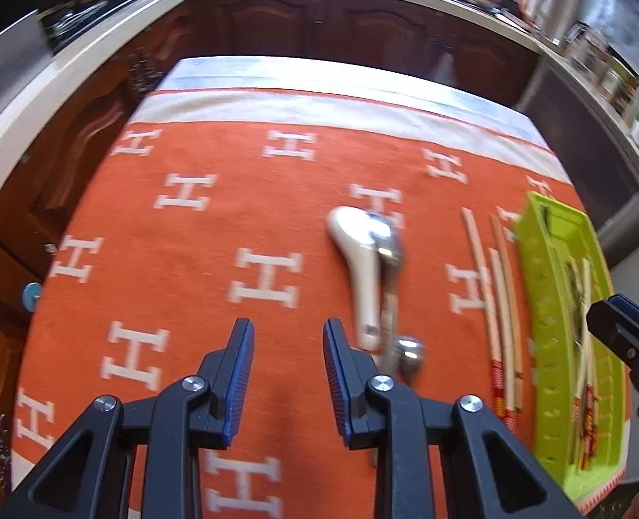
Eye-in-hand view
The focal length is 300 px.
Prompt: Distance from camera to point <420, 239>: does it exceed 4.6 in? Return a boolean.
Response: true

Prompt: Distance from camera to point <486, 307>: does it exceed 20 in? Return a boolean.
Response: false

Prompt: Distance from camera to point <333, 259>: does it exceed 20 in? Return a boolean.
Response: false

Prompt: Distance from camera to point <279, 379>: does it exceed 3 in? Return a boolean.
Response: true

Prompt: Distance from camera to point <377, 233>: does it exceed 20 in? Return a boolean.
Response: false

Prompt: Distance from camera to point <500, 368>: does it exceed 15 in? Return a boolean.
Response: false

